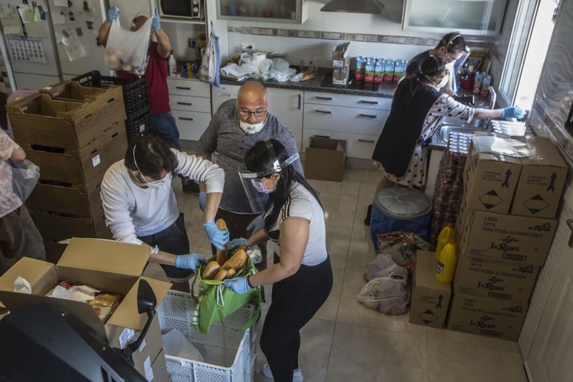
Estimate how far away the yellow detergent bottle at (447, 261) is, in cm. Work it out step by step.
Edges: (451, 239), (443, 284)
Real size ≈ 27.0 cm
Size in the image = √((451 − 443)² + (284 − 239)²) = 46 px
Focal length ≈ 470 px
Depth = focal length × real size ÷ size in the image = 470 × 27.0 ÷ 46 = 275.9 cm
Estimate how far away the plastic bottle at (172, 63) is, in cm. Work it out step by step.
Edges: (171, 51), (172, 76)
Real size ≈ 25.4 cm
Size in the image = √((172 − 171)² + (76 − 51)²) = 25 px
Depth = focal length × real size ÷ size in the image = 470 × 25.4 ÷ 25 = 477.5 cm
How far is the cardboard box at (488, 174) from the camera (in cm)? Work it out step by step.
Edges: (492, 136), (492, 212)
Real size ≈ 39.0 cm
Size in the image = 212 − 136 = 76 px
Depth = focal length × real size ÷ size in the image = 470 × 39.0 ÷ 76 = 241.2 cm
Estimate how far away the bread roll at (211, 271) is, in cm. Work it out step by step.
Edges: (216, 261), (203, 279)
Real size ≈ 9.5 cm
Size in the image = √((216 − 203)² + (279 − 261)²) = 22 px
Depth = focal length × real size ÷ size in the image = 470 × 9.5 ÷ 22 = 203.0 cm
